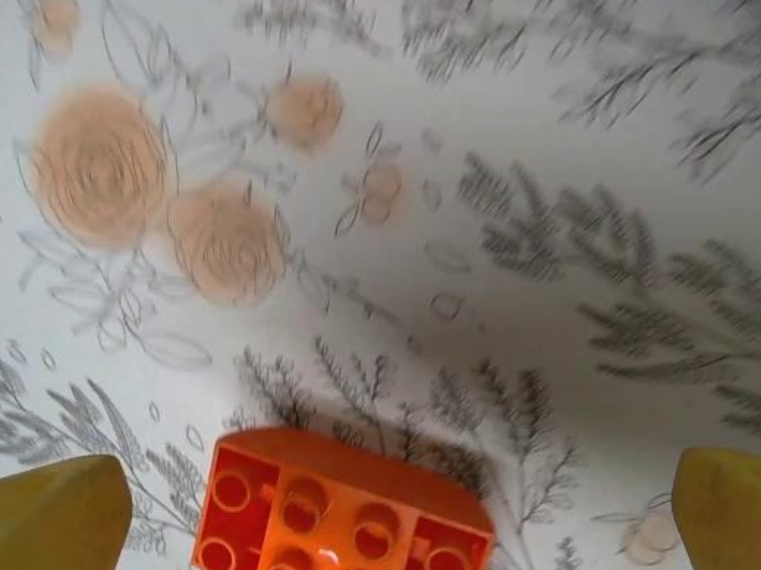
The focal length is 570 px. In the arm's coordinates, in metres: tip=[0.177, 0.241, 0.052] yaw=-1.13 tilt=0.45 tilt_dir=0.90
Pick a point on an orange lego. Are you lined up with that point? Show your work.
Orange lego: at (329, 525)
Going straight down, the gripper lands at: (437, 403)
Offset right in the image ≈ -0.021 m
Offset up in the image ≈ -0.022 m
Image right, in the arm's axes = (cos(yaw), sin(yaw)) = (cos(-1.13), sin(-1.13)) = (0.427, -0.904)
Image up, in the arm's axes = (-sin(yaw), cos(yaw)) = (0.904, 0.427)
Move = offset right · image right + offset up · image up = -0.021 · (0.427, -0.904) + (-0.022) · (0.904, 0.427) = (-0.029, 0.010) m
Target = tip + move = (0.177, 0.241) + (-0.029, 0.010) = (0.148, 0.251) m
Distance to move = √((-0.029)² + 0.010²) = 0.031 m
Lined up (within 0.02 m)? 0.031 ≥ 0.02, so no
